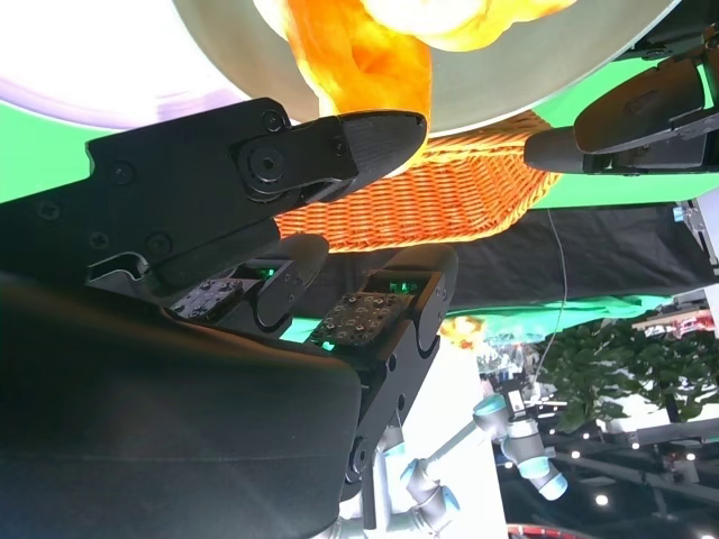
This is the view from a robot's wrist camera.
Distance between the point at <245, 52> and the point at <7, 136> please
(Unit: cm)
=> 25.9 cm
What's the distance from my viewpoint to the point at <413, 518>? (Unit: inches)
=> 60.4 in
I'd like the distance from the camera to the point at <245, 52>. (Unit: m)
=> 0.203 m
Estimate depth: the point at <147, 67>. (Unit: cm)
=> 28.2 cm
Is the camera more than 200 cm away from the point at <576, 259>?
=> no
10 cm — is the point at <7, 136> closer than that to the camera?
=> no
